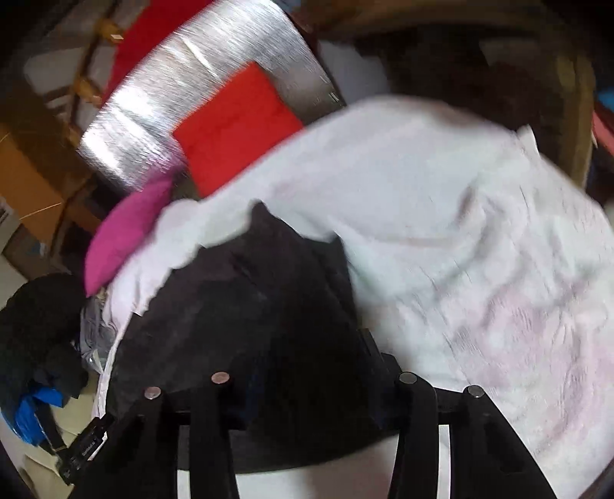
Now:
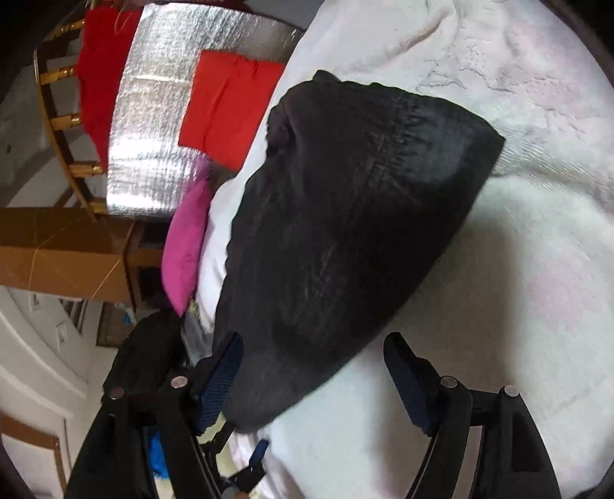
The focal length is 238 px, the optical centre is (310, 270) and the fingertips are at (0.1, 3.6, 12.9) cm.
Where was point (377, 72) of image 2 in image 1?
[366, 253]
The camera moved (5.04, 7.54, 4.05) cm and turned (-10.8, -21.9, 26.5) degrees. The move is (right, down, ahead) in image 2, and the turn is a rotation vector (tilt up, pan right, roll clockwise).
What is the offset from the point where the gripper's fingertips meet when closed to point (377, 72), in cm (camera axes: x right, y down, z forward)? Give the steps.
Match in image 1: (366, 253)
Lens distortion: too large to triangulate
Depth by eye ≈ 15.1 cm
Right of the camera ≈ 6.0 cm
Down from the camera ≈ -17.8 cm
Offset = (right, down, depth) - fingertips = (6.0, -17.8, 15.1) - (0.1, 3.6, 12.9) = (5.9, -21.4, 2.2) cm
Between the fingers? no
